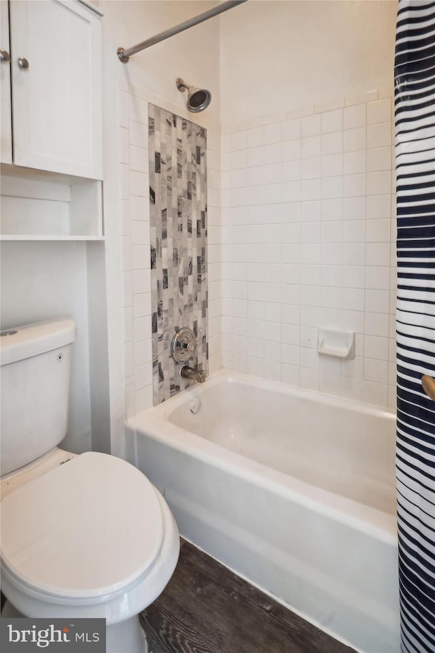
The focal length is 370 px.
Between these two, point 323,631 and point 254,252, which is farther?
point 254,252

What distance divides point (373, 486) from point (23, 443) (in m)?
1.49

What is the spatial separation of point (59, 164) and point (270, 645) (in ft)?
5.53

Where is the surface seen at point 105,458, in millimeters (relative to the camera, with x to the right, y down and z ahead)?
(-381, 448, 1262)

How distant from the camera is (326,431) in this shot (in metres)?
1.86

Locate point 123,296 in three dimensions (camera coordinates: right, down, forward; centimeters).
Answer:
(-40, -13, 159)

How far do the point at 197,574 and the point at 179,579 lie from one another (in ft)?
0.23

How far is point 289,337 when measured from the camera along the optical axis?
2004 millimetres

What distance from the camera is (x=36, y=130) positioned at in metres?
1.15

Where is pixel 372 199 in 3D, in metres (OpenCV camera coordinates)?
(0.69, -0.57, 1.66)

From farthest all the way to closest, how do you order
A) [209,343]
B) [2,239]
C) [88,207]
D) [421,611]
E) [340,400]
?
1. [209,343]
2. [340,400]
3. [88,207]
4. [2,239]
5. [421,611]

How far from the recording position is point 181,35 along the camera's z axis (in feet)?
5.91

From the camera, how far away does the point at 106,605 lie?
2.76 feet

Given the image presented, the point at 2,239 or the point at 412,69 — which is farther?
the point at 2,239

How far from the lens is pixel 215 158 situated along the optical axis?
2094 mm

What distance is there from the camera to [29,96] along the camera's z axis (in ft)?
3.67

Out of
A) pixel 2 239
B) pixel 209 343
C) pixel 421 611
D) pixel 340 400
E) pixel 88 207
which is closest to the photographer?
pixel 421 611

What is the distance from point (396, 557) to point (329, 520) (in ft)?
0.63

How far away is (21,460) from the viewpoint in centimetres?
125

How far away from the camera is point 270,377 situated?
6.91ft

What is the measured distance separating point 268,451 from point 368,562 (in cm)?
93

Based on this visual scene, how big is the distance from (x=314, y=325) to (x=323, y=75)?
3.87 ft
